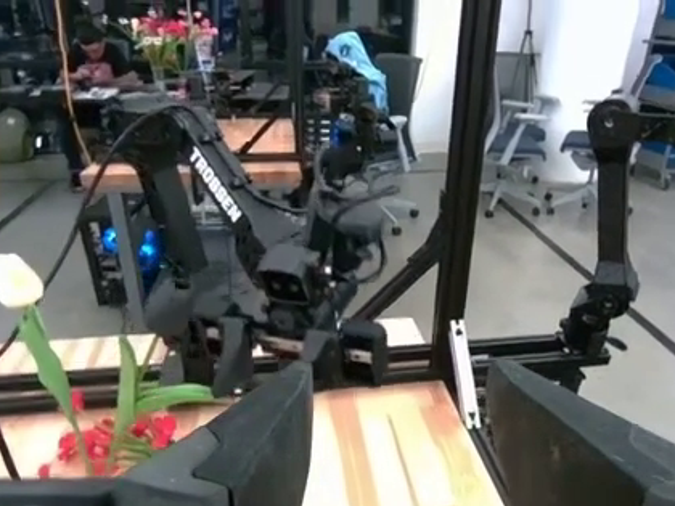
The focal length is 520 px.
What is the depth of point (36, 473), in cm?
62.7
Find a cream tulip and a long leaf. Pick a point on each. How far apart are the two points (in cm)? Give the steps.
Cream tulip: at (18, 283), depth ≈ 42.2 cm
Long leaf: at (167, 395), depth ≈ 56.0 cm
Gap in the image plane ≈ 13.9 cm
Depth gap = 56.0 - 42.2 = 13.8 cm
Straight-line distance = √(gap in the image plane² + depth gap²) = √(13.9² + 13.8²) = 19.6 cm
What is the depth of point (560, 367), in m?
0.828
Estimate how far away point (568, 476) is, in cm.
7.4
